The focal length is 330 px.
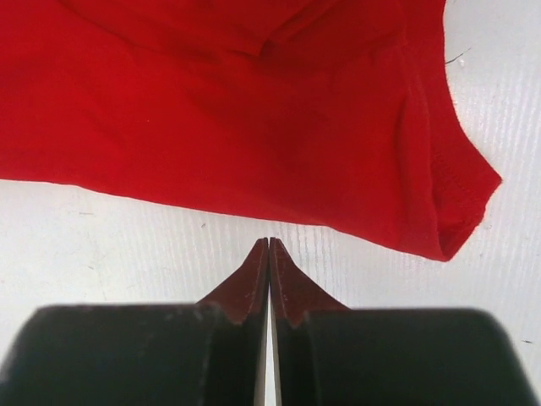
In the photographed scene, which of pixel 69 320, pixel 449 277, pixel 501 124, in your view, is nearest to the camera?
pixel 69 320

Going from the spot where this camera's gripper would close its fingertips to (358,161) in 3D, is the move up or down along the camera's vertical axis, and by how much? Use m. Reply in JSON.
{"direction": "up", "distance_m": 0.041}

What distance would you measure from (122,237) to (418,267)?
18.8cm

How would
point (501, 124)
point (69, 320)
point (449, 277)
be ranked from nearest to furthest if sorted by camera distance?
1. point (69, 320)
2. point (501, 124)
3. point (449, 277)

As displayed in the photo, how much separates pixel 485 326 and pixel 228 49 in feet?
0.524

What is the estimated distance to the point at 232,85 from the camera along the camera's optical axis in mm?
165

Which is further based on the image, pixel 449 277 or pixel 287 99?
pixel 449 277

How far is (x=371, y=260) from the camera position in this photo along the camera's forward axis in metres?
0.196

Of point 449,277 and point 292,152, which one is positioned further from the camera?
point 449,277

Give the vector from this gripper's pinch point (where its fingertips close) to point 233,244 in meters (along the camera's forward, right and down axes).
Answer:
(0.057, -0.022, 0.006)

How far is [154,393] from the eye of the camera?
0.028m

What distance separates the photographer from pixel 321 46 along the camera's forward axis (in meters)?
0.152

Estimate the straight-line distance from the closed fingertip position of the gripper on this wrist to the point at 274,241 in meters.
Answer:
0.011

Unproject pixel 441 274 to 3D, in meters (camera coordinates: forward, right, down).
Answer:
(0.193, 0.100, 0.039)

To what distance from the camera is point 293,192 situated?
179 mm

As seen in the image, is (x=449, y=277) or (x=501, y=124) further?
(x=449, y=277)

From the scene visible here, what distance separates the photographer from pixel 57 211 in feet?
0.723

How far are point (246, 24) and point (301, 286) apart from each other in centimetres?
12.4

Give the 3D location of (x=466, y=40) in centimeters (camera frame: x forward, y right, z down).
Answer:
(15.3, 9.1, -7.9)

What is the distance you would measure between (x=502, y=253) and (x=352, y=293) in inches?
3.43

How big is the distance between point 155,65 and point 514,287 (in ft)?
0.766

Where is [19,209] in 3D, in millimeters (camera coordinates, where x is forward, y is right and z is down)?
(226, -174, 1)

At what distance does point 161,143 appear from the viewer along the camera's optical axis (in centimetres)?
18.4

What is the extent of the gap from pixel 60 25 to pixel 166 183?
0.097m

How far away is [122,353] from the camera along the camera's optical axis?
0.031 m

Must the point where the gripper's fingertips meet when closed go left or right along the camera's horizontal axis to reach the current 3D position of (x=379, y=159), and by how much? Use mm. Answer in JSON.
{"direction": "right", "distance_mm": 55}

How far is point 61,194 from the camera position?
215 millimetres
